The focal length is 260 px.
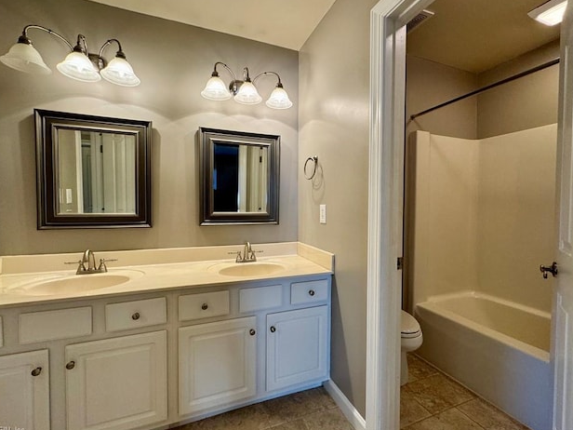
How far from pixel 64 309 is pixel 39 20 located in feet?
5.31

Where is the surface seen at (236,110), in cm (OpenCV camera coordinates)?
(-36, -76, 191)

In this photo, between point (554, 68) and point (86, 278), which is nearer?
point (86, 278)

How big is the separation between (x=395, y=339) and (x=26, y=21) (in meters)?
2.61

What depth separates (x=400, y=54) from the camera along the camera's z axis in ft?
3.94

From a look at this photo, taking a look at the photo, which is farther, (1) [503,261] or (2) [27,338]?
(1) [503,261]

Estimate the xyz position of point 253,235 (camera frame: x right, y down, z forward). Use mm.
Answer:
(-252, 151, 2016)

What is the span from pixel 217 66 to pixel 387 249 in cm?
167

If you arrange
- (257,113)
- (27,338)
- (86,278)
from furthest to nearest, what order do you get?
(257,113), (86,278), (27,338)

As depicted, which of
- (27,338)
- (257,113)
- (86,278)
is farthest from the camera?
(257,113)

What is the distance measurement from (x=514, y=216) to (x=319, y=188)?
178 cm

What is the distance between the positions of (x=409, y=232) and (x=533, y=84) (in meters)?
1.56

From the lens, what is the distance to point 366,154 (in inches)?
51.6

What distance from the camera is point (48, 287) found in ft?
4.62

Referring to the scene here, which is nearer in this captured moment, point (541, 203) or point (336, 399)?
point (336, 399)

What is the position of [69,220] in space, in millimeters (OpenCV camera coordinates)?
(-1283, 29, 1570)

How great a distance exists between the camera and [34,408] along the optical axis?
1.17m

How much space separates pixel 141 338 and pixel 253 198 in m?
1.10

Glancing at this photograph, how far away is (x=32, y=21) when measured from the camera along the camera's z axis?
1.50 meters

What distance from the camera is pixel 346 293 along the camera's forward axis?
1.53 m

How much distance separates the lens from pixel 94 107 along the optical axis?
1.61 meters

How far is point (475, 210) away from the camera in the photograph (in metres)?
2.48

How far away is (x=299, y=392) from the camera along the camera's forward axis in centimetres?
172
